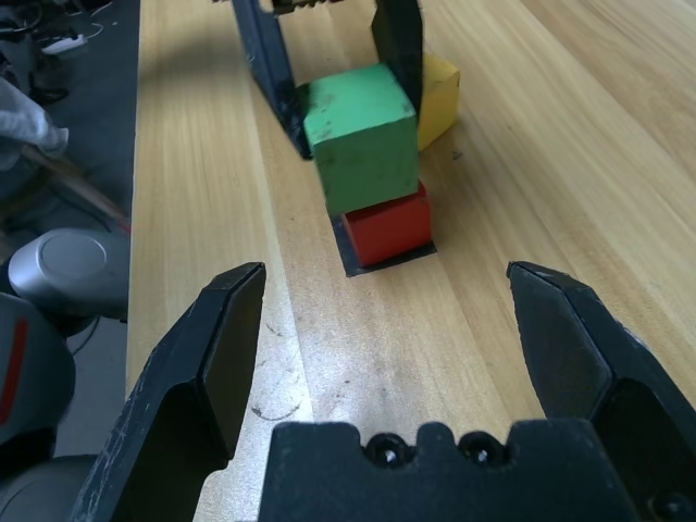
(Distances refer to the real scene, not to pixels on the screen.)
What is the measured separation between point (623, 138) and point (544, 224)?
3.07 inches

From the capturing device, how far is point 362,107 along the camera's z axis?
0.17 meters

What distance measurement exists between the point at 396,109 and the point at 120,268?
39.1 centimetres

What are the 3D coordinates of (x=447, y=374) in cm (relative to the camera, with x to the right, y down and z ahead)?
(4.6, 5.0, 18.7)

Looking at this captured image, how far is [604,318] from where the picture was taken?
0.09m

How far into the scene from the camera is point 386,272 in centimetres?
22.0

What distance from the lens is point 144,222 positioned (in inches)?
10.52

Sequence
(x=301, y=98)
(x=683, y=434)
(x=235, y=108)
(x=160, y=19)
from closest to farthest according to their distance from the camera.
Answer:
(x=683, y=434), (x=301, y=98), (x=235, y=108), (x=160, y=19)

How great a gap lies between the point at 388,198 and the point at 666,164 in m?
0.16

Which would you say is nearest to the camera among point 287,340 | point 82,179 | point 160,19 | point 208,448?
point 208,448

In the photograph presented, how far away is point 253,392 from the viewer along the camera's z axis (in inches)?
7.80

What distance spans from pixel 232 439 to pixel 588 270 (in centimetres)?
18.2

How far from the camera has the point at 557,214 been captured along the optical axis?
0.725 ft

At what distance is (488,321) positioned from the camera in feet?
0.65

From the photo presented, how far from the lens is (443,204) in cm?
23.8

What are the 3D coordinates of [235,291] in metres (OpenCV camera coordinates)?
(-0.025, 0.007, 0.100)

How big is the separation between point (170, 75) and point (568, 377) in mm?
366

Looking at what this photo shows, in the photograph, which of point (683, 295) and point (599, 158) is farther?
point (599, 158)

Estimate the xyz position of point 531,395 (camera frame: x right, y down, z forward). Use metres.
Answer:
(0.079, 0.056, 0.177)

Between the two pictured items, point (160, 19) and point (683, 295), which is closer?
point (683, 295)

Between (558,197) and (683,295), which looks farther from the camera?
(558,197)

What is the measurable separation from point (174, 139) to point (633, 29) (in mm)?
326

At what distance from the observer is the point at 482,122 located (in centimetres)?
26.6
